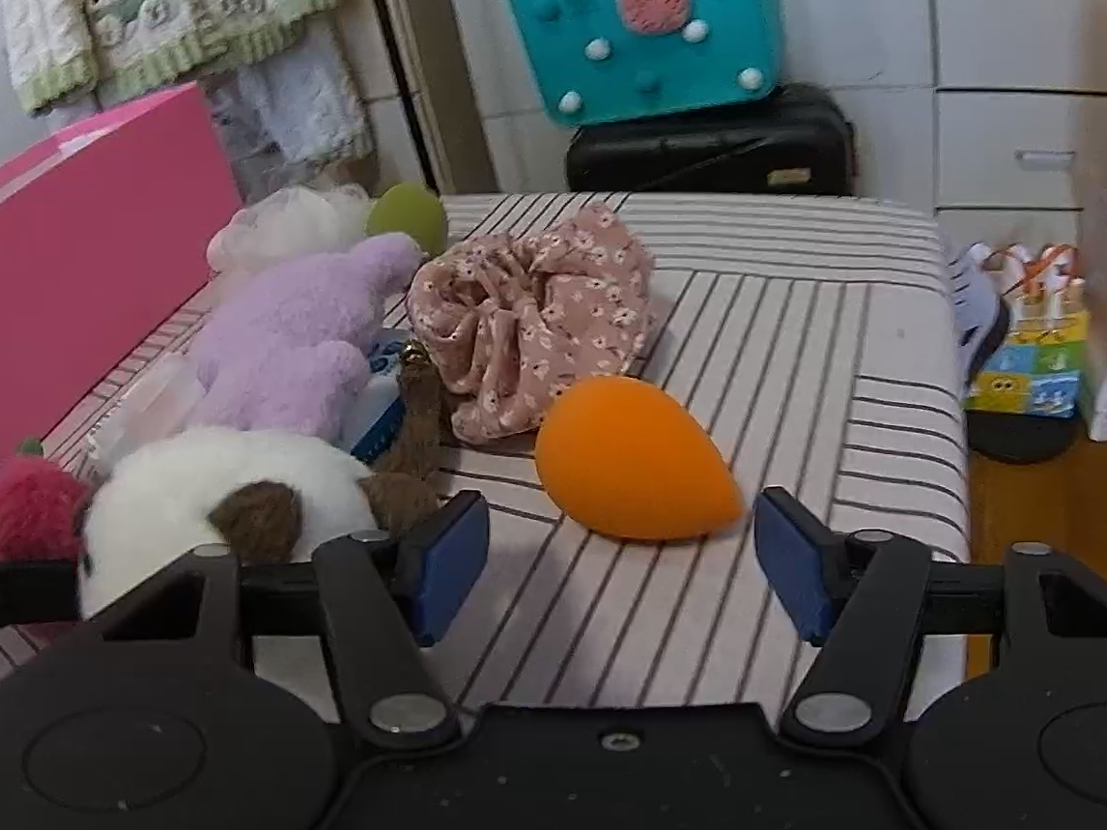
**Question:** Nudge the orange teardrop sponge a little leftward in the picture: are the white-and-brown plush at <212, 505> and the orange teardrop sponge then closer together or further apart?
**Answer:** closer together

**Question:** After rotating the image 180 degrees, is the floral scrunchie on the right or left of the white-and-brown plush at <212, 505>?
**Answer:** left

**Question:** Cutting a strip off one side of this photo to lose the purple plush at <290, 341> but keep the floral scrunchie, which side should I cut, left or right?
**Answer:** left

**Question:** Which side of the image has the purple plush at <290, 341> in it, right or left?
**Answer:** left

